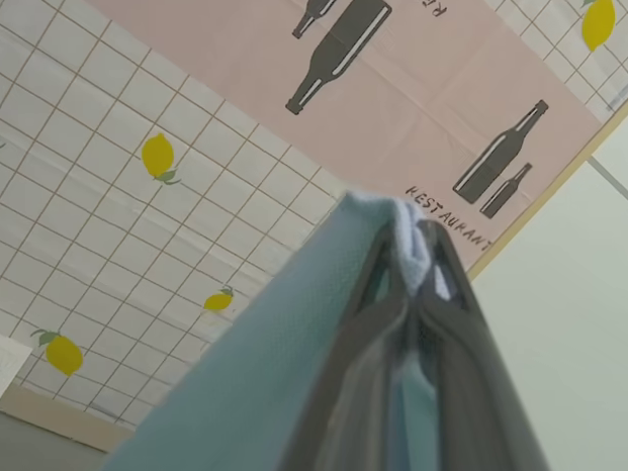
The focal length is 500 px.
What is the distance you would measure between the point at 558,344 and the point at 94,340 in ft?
3.265

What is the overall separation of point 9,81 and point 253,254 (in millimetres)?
365

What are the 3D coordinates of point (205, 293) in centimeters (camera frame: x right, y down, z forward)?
(-15.8, 8.5, 78.0)

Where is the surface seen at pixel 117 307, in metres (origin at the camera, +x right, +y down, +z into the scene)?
(-0.283, 0.104, 0.779)

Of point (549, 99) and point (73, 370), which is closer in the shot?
point (549, 99)

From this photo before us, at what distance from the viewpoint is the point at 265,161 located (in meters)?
0.688

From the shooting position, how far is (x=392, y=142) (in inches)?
27.03

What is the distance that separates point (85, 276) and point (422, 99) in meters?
0.534

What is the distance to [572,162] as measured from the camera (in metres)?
0.724

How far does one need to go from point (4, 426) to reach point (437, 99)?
0.834 meters

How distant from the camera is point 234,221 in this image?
72.7 centimetres

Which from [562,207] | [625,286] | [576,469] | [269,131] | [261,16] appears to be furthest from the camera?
[576,469]

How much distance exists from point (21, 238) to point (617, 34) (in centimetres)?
87.2

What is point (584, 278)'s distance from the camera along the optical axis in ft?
3.489

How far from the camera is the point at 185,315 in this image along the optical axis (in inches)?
31.26

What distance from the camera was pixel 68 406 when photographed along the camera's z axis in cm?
86.0

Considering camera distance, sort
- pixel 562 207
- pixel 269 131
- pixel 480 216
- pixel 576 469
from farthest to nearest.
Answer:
pixel 576 469 → pixel 562 207 → pixel 480 216 → pixel 269 131

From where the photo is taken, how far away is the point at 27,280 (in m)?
0.747

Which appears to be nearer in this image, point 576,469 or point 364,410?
point 364,410

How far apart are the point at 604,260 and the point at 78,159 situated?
40.89 inches

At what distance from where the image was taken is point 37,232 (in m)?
0.714

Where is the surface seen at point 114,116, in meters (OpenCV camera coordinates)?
(-0.245, -0.150, 0.647)
